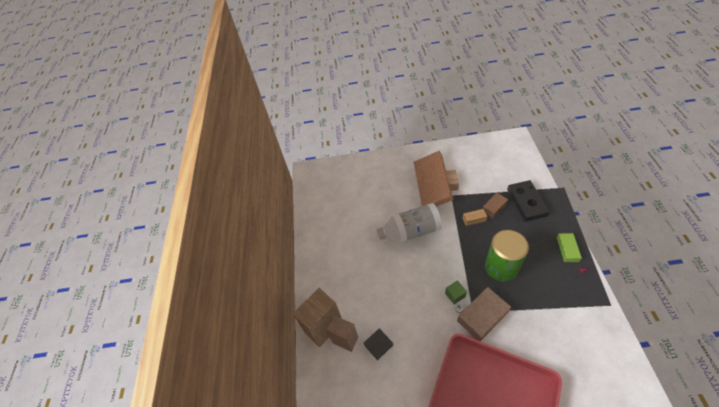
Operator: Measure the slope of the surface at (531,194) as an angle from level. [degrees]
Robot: 0°
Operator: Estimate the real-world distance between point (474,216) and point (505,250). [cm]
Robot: 17.5cm
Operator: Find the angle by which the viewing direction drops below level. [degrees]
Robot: 53°
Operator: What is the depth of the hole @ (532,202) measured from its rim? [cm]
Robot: 1.4cm
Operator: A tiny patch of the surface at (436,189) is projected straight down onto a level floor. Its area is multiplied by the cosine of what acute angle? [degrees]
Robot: 26°
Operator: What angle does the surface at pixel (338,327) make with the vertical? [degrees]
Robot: 90°
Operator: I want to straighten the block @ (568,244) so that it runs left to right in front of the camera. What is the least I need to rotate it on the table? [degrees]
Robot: 89°
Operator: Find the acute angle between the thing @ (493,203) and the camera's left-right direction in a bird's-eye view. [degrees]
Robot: 44°
